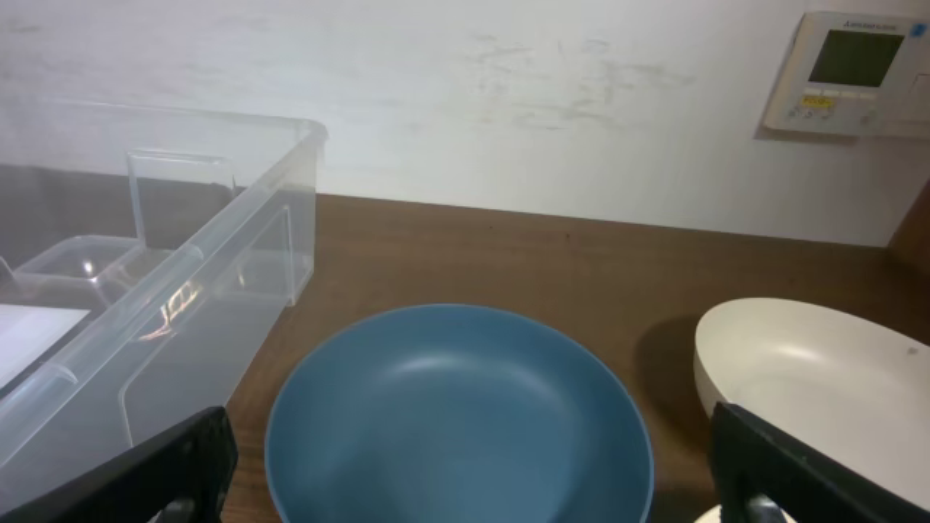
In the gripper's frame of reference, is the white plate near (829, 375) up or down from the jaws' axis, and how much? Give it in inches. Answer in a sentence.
The up/down move of the end effector in its own frame that lines it up with the white plate near (829, 375) is 6.7 in down.

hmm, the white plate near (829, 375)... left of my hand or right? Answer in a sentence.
To line up with the white plate near (829, 375), the gripper must shift right.

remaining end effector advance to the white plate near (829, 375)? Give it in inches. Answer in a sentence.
Depth-wise, along the approach, the white plate near (829, 375) lies in front of the fingers by 9.3 in.

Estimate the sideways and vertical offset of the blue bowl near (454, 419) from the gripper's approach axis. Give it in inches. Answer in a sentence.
Aligning the claw with the blue bowl near (454, 419) in the gripper's frame takes 0.2 in left and 6.2 in down.

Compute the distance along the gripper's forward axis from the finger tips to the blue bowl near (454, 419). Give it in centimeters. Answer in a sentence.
The forward distance from the fingertips along the gripper's pointing direction to the blue bowl near (454, 419) is 17.1 cm.

